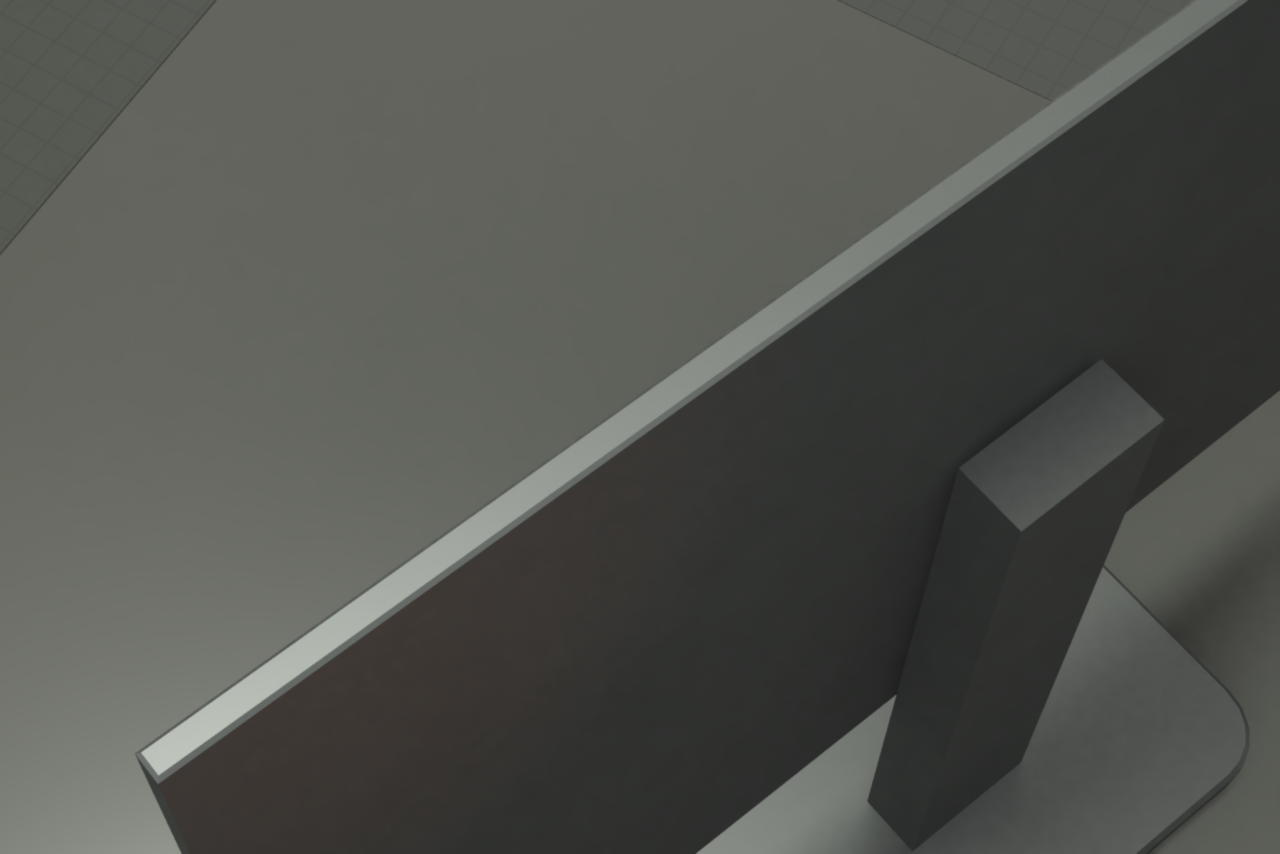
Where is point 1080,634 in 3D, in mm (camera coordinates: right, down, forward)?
(169, 80, 953)

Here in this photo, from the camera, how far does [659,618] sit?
60.8 cm

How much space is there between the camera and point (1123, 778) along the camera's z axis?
926mm

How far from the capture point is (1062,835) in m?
0.915

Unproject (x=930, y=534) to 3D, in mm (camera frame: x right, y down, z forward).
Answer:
(84, 31, 718)

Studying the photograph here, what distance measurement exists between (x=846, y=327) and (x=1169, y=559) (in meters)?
0.467

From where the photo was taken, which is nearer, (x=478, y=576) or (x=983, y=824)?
(x=478, y=576)

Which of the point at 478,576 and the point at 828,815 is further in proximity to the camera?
the point at 828,815

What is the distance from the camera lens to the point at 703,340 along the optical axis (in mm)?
1025

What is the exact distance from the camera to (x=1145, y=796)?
92.3 centimetres

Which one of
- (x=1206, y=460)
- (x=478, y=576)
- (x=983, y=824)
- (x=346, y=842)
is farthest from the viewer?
(x=1206, y=460)

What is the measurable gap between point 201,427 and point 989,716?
0.356 metres

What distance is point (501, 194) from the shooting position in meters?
1.058

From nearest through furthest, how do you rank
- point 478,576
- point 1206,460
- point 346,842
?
point 478,576, point 346,842, point 1206,460

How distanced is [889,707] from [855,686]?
0.153 meters

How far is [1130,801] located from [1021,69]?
1.097 meters

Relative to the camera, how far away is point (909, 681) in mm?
811

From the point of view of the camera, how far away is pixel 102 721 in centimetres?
94.2

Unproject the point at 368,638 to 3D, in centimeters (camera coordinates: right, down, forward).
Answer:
(-5.4, 4.2, 49.5)

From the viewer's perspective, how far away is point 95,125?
6.212 ft

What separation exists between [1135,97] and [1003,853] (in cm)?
41.6

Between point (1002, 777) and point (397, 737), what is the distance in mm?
428

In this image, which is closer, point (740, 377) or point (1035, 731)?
point (740, 377)
